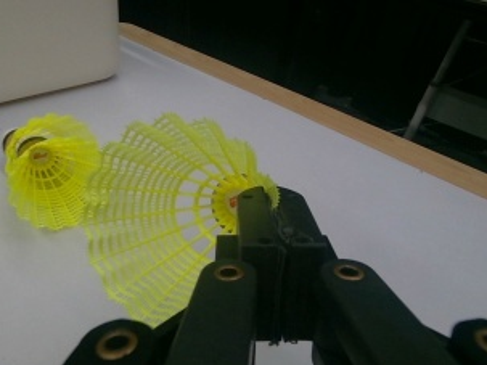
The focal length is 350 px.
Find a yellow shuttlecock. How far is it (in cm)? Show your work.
Location: (52, 147)
Endpoints: (49, 114), (57, 228)
Size in the image = sqrt((57 - 49)^2 + (228 - 114)^2) = 114 px
True size: about 7.8 cm
Depth = focal length * true size / size in the image = 350 * 7.8 / 114 = 23.9 cm
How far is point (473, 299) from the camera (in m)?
0.23
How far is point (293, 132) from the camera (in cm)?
38.0
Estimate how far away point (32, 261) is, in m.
0.21
